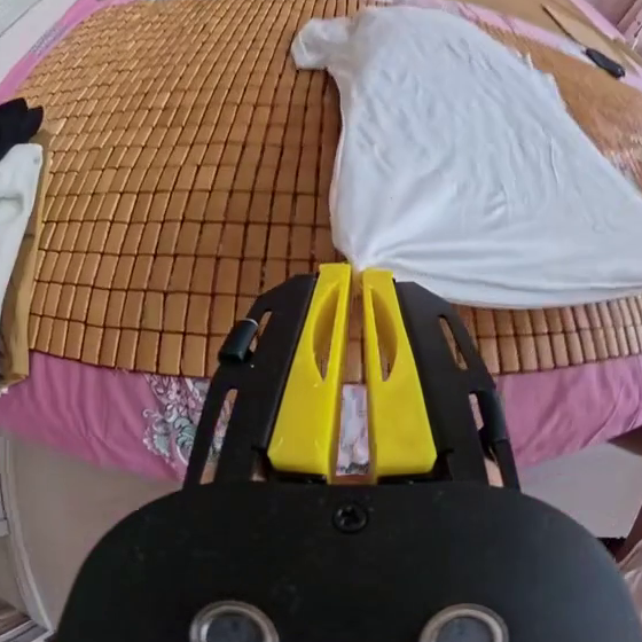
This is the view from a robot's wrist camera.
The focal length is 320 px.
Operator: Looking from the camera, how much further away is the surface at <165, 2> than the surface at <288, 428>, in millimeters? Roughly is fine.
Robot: 463 millimeters
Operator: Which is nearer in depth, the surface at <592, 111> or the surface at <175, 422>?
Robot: the surface at <175, 422>
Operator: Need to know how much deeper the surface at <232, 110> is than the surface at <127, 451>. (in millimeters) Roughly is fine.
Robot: 101 millimeters
